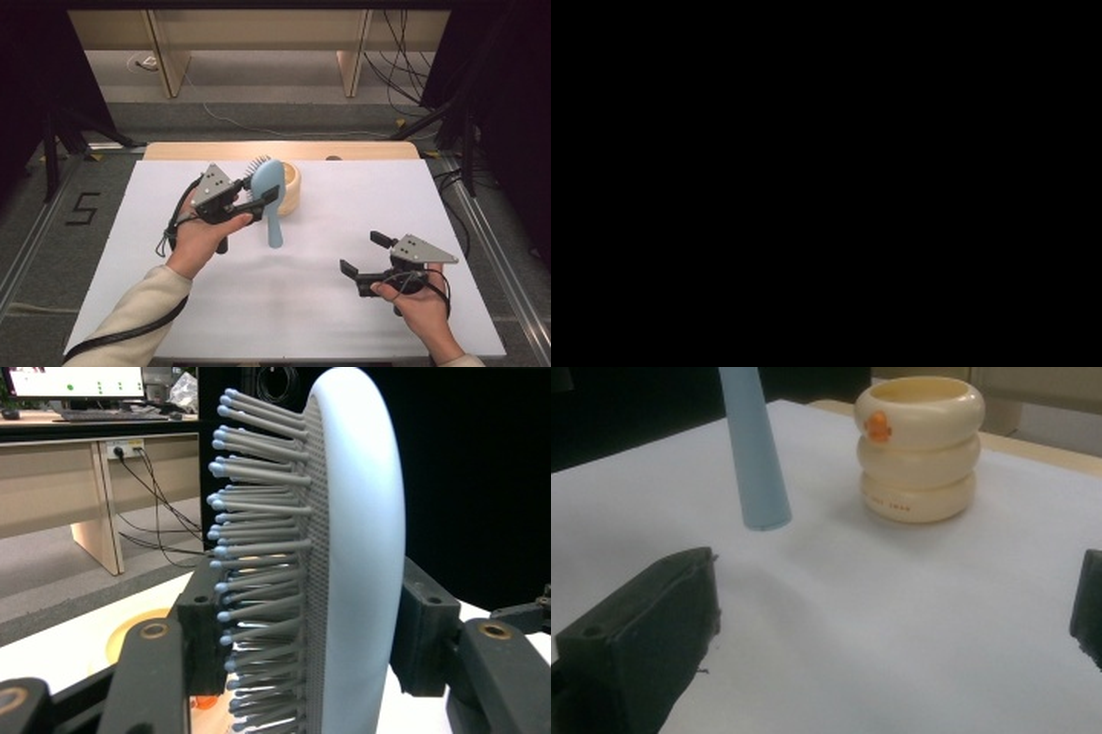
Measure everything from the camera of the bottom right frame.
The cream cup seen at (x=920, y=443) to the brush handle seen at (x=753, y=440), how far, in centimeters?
about 12.3 centimeters
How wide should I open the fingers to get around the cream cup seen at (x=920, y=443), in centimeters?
about 9.7 centimeters
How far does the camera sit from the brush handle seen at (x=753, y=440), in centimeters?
about 21.6 centimeters
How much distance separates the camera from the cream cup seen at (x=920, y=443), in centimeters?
about 27.9 centimeters
